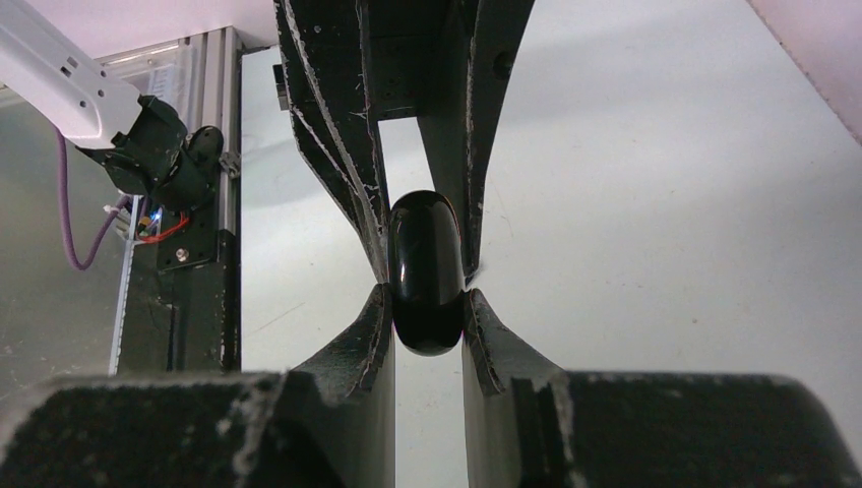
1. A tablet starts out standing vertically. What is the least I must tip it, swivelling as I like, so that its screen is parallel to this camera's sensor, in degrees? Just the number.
64
